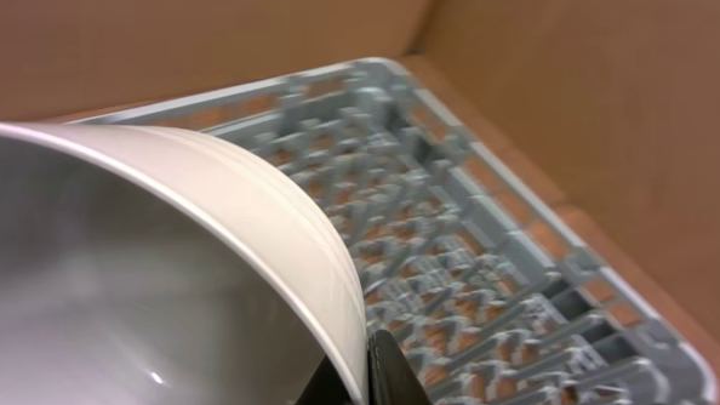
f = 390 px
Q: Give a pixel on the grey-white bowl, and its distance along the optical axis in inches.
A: <126, 269>, 5.0 inches
